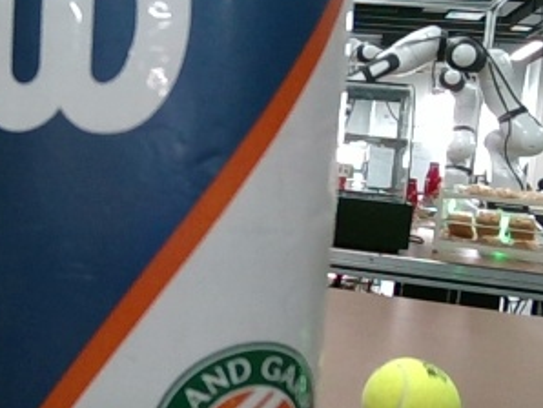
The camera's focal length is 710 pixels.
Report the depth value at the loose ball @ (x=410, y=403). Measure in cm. 49.3 centimetres
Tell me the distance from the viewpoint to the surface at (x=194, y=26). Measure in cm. 9.4 centimetres
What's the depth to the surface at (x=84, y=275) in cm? 9.6 centimetres
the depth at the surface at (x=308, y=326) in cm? 11.0 centimetres
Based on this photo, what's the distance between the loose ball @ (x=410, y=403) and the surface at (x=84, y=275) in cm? 43.4 centimetres
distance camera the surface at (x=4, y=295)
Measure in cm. 9.9 centimetres
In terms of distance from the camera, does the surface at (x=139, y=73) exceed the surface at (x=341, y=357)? No
